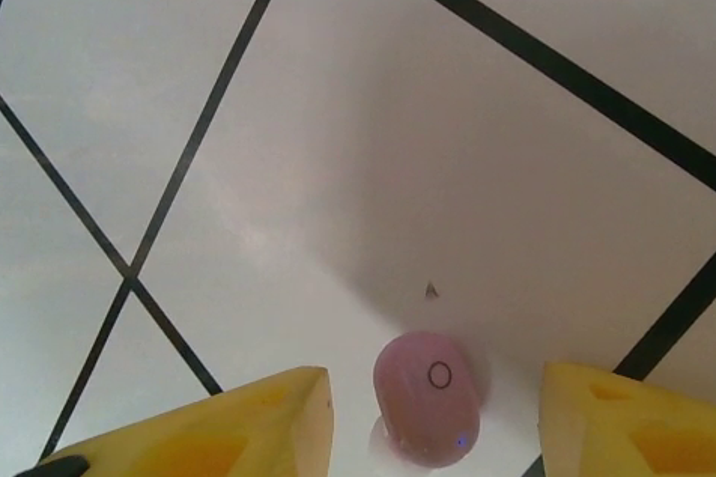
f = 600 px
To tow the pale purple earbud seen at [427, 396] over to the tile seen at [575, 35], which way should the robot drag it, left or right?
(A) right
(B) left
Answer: A
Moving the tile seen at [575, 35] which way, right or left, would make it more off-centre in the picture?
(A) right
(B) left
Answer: A
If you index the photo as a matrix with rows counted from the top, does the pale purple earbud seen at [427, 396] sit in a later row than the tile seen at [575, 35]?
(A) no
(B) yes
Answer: B
